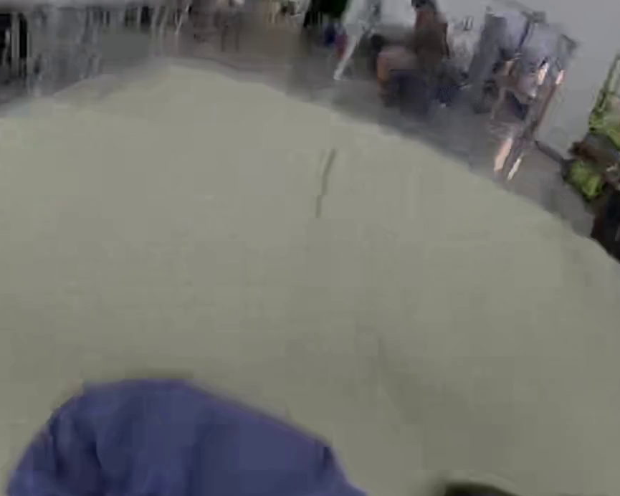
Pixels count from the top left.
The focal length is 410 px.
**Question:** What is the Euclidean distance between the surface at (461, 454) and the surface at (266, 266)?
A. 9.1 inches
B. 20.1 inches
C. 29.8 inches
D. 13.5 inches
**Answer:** D. 13.5 inches

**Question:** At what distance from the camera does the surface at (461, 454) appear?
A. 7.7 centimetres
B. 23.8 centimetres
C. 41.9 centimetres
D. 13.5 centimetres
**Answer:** C. 41.9 centimetres

